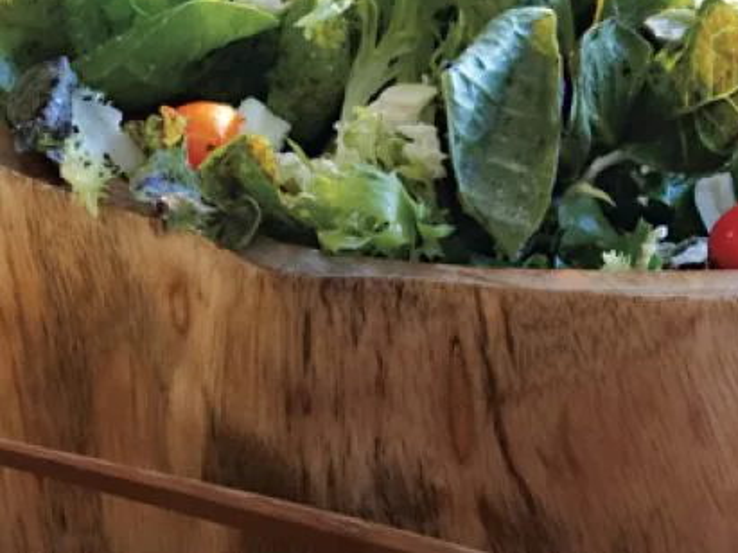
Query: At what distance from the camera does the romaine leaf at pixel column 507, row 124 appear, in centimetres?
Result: 40.5
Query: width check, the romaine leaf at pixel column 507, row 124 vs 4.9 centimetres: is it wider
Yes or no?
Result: no
